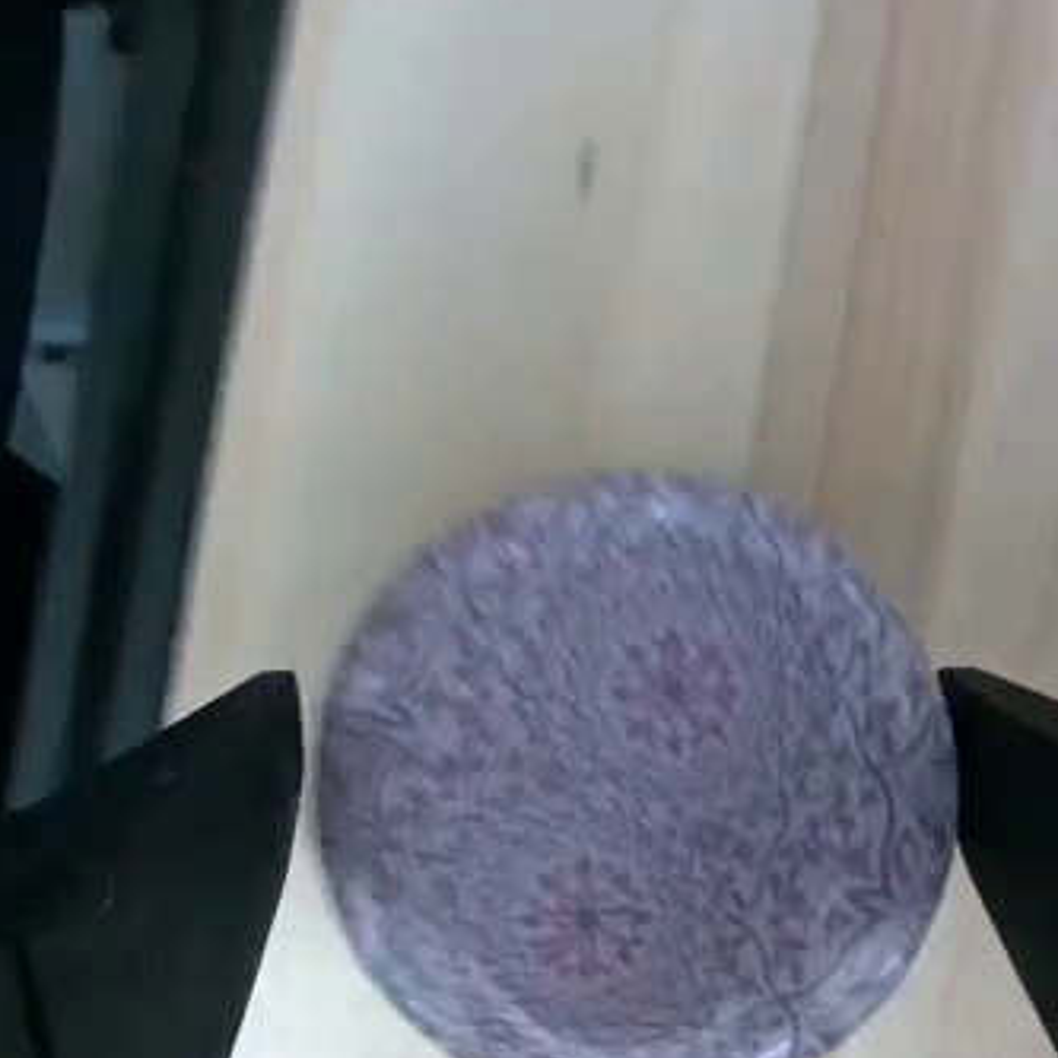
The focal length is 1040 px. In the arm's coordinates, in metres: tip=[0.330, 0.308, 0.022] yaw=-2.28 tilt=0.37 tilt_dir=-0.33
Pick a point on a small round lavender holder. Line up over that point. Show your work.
Small round lavender holder: at (627, 789)
Where the gripper would land: (644, 729)
Offset right in the picture ≈ -0.001 m
Offset up in the picture ≈ -0.002 m
Picture right, in the arm's axes = (cos(yaw), sin(yaw)) = (cos(-2.28), sin(-2.28)) = (-0.651, -0.759)
Picture up, in the arm's axes = (-sin(yaw), cos(yaw)) = (0.759, -0.651)
Move = offset right · picture right + offset up · picture up = -0.001 · (-0.651, -0.759) + (-0.002) · (0.759, -0.651) = (-0.001, 0.002) m
Goal = tip + move = (0.330, 0.308) + (-0.001, 0.002) = (0.329, 0.310) m
Length of the move = √((-0.001)² + 0.002²) = 0.002 m
Already lined up (within 0.02 m)? 0.002 < 0.02, so yes
